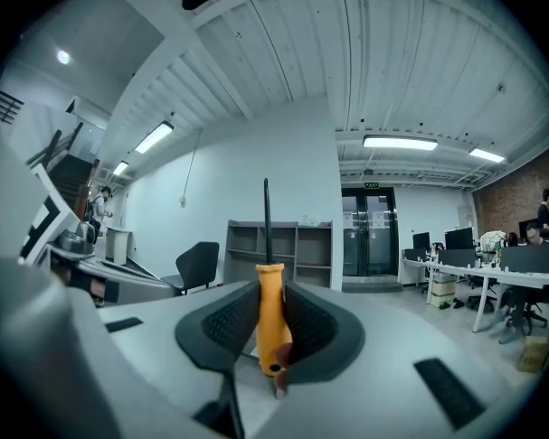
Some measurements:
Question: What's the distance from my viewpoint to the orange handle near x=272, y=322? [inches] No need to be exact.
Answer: 4 in

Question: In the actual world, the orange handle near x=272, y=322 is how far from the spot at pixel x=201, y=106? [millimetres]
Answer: 2451 mm

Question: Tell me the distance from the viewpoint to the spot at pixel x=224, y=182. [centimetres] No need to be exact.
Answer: 148 cm

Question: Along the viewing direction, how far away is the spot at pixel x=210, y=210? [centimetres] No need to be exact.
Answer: 149 cm

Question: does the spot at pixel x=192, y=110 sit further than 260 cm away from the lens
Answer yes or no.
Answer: no

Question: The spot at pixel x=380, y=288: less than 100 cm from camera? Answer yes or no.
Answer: no

